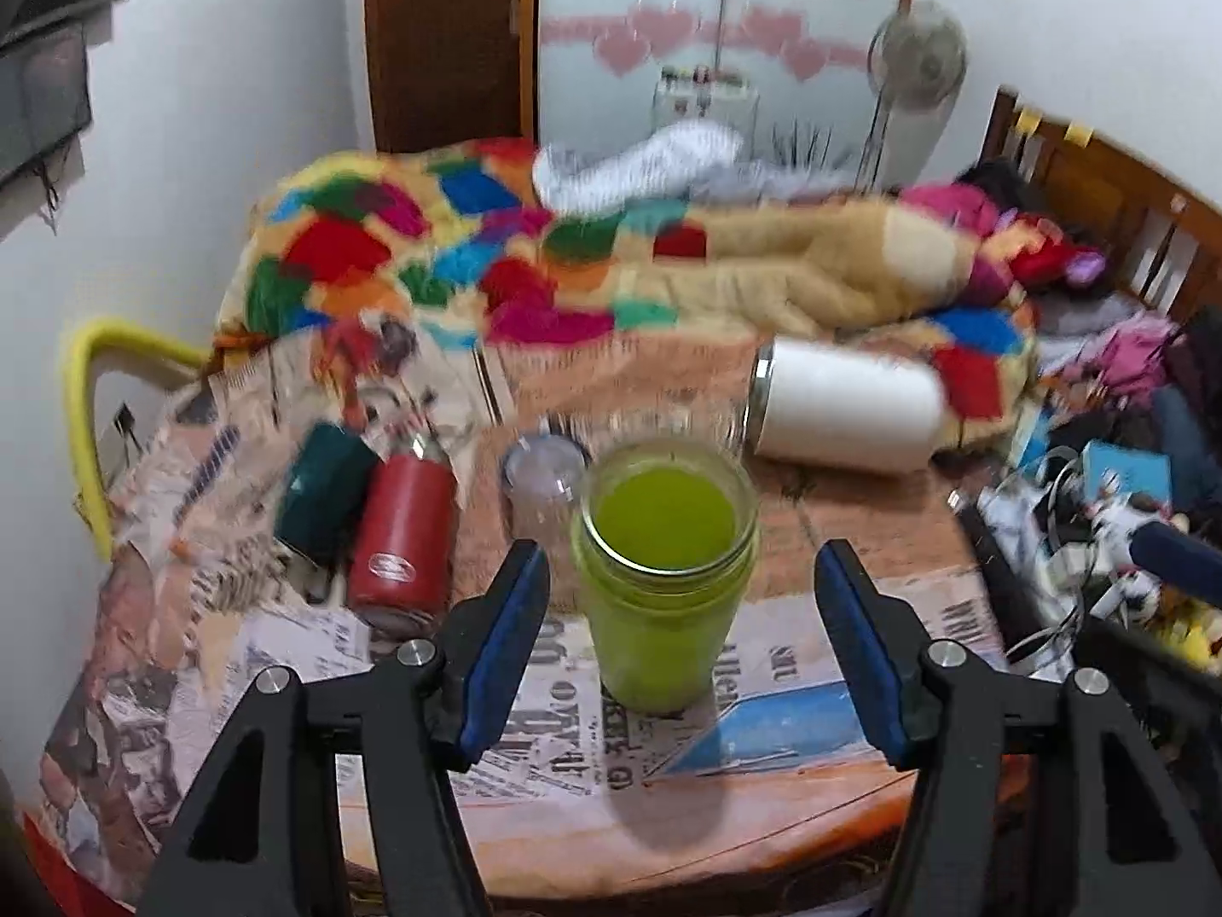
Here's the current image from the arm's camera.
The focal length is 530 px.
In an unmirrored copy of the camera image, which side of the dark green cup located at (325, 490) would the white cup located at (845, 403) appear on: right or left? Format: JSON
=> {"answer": "right"}
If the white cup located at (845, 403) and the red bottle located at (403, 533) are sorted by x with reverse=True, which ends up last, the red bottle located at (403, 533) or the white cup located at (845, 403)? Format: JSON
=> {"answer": "the red bottle"}
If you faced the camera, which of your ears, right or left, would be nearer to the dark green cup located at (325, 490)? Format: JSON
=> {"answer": "right"}
